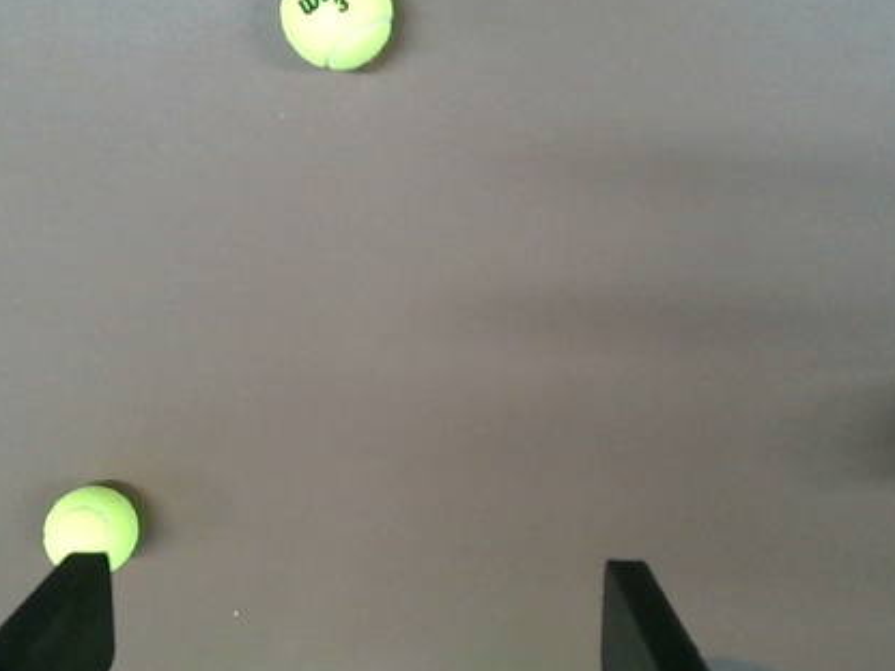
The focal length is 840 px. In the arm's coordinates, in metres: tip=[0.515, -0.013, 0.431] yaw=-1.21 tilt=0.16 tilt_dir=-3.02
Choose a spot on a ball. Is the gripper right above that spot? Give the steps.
Ball: at (334, 7)
Where the gripper would land: (419, 231)
Gap right in the picture ≈ -0.045 m
Gap up in the picture ≈ 0.145 m
Picture right, in the arm's axes = (cos(yaw), sin(yaw)) = (cos(-1.21), sin(-1.21)) = (0.353, -0.936)
Picture up, in the arm's axes = (-sin(yaw), cos(yaw)) = (0.936, 0.353)
Move = gap right × picture right + gap up × picture up = -0.045 × (0.353, -0.936) + 0.145 × (0.936, 0.353) = (0.120, 0.093) m
Goal = tip + move = (0.515, -0.013) + (0.120, 0.093) = (0.635, 0.080) m
Distance to move = √(0.120² + 0.093²) = 0.152 m
Lined up (within 0.02 m)? 0.152 ≥ 0.02, so no
